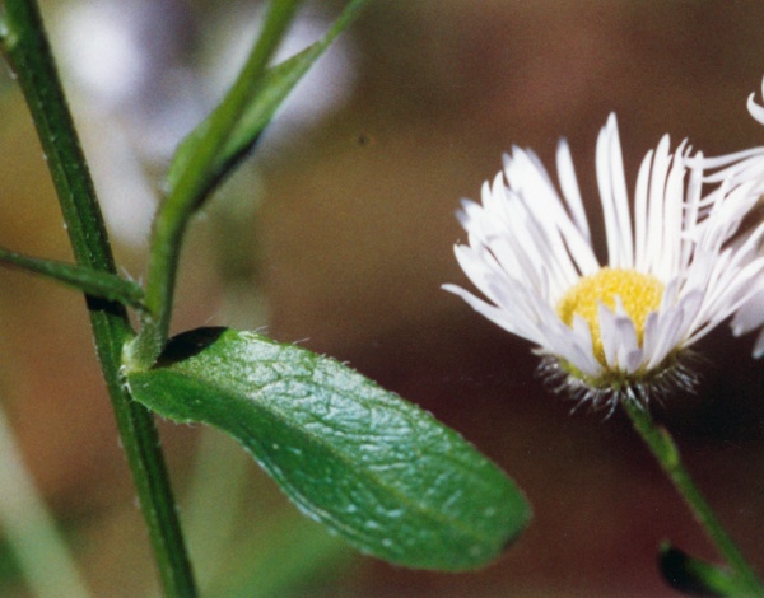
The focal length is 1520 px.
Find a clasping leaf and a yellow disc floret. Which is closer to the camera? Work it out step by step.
Clasping leaf: pixel (340, 447), depth ≈ 8.9 cm
Yellow disc floret: pixel (605, 293), depth ≈ 11.4 cm
Compare the depths: 8.9 < 11.4
Closer to the camera: clasping leaf
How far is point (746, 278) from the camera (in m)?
0.10
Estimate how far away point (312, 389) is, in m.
0.09
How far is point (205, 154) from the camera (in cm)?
8.1
